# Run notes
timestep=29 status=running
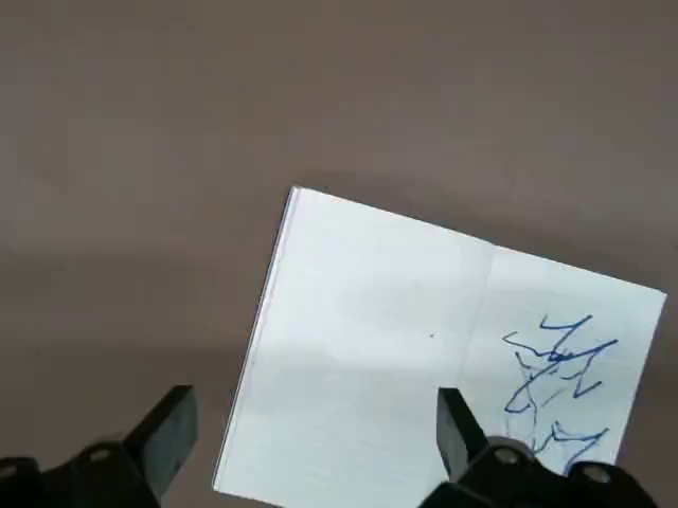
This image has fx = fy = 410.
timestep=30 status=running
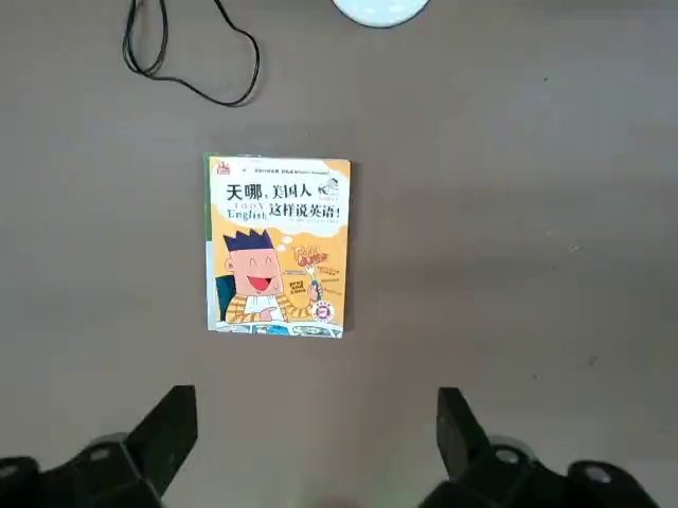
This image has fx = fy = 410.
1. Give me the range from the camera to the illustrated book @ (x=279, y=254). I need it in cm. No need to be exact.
Approximately 54 cm.
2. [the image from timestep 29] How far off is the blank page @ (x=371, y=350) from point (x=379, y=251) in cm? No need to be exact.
My estimate is 7 cm.
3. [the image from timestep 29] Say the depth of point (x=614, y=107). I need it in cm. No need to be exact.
That's 29 cm.
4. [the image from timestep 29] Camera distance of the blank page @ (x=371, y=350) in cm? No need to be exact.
About 28 cm.
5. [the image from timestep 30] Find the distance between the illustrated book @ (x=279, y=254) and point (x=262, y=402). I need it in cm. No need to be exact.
Looks like 24 cm.
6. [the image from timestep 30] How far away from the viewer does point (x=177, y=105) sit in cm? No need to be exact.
I'd estimate 52 cm.
